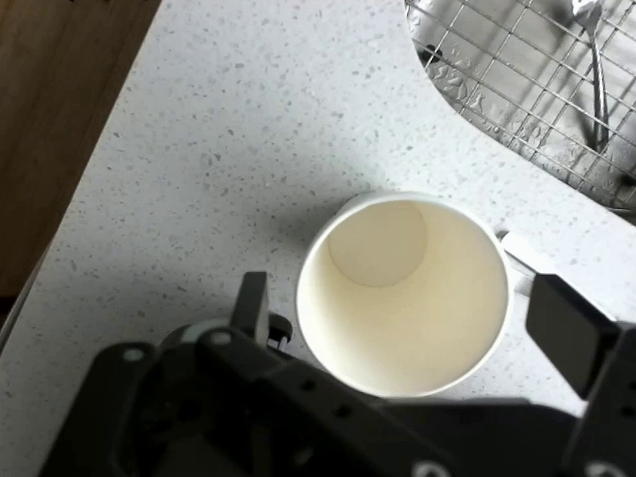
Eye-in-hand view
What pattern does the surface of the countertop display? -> The countertop is covered with small grey speckles.
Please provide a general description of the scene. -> A white cup, open and apparently empty, stands on a pale countertop between the dark fingers of a gripper. A sink with a wire rack and a metal utensil is visible at the upper right, and a brown surface lies beyond the counter at the upper left. A white object is partly visible behind the right side of the cup.
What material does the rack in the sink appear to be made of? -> Metal wire
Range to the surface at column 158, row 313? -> Roughly 12.7 inches
